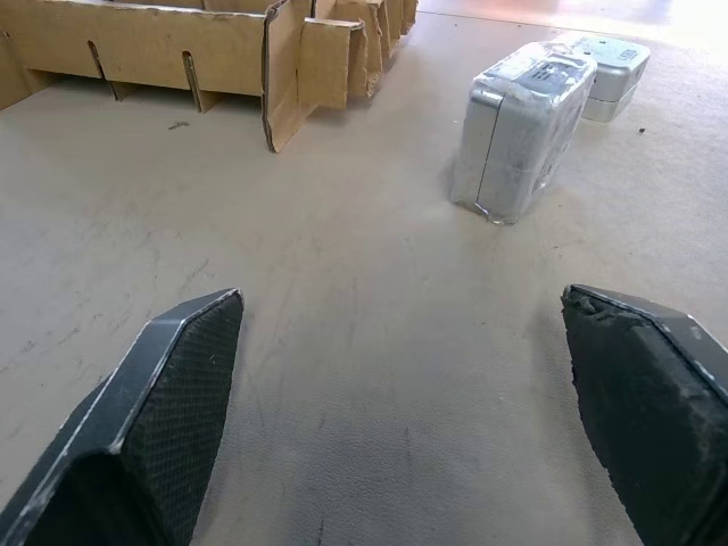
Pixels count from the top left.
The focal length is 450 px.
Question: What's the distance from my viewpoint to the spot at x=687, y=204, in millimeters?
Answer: about 148 millimeters

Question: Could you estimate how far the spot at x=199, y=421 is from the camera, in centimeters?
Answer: about 7.6 centimeters

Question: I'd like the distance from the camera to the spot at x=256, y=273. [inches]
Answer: about 4.8 inches

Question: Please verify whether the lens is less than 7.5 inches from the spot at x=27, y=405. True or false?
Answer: true

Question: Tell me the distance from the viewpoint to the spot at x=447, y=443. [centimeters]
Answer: about 8.9 centimeters

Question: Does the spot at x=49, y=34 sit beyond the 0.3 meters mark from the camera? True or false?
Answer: false

